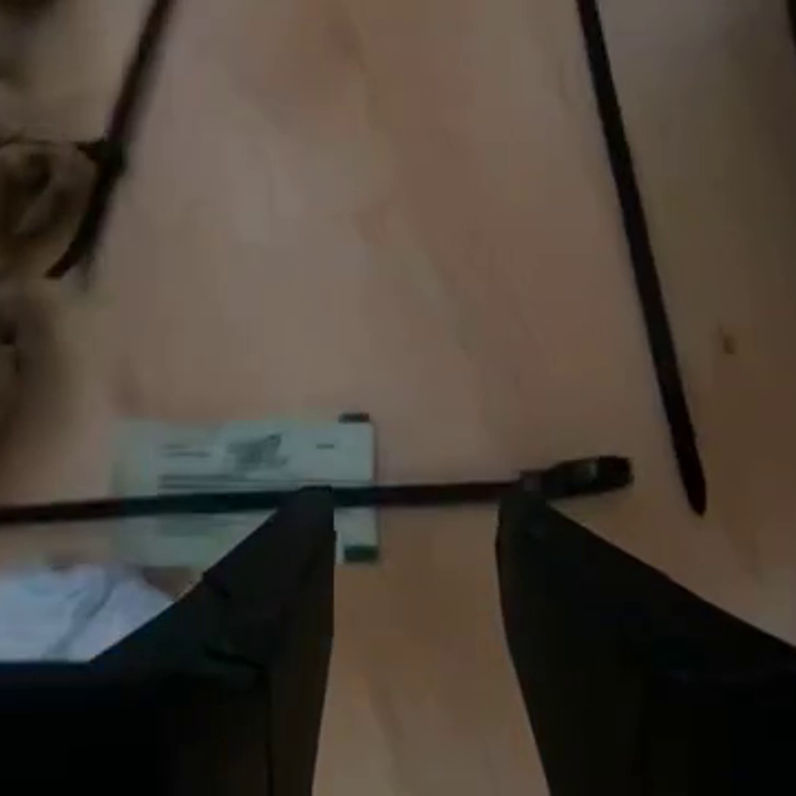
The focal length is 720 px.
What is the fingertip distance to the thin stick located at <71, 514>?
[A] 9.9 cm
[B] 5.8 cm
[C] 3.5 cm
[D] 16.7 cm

[A]

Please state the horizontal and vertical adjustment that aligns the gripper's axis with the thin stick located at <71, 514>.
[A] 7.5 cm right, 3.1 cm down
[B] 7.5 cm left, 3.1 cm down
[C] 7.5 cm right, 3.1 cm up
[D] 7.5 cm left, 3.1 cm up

[B]

